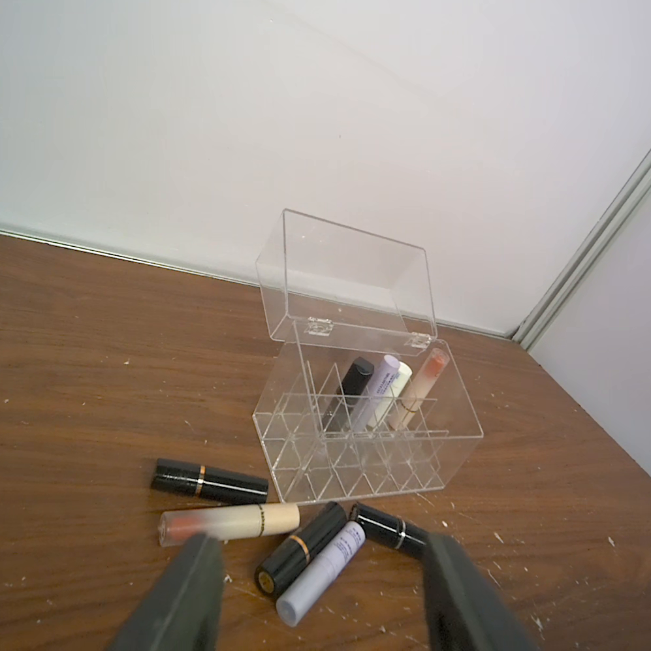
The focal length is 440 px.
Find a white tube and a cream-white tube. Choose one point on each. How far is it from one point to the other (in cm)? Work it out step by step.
White tube: pixel (326, 565), depth ≈ 29.1 cm
Cream-white tube: pixel (244, 522), depth ≈ 29.3 cm
Offset in the image plane ≈ 6.0 cm
Depth offset = 29.3 − 29.1 = 0.2 cm
Distance = √(offset in the image plane² + depth offset²) = √(6.0² + 0.2²) = 6.0 cm
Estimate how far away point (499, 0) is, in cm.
52.3
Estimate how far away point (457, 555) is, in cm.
8.4
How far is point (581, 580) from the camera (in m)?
0.408
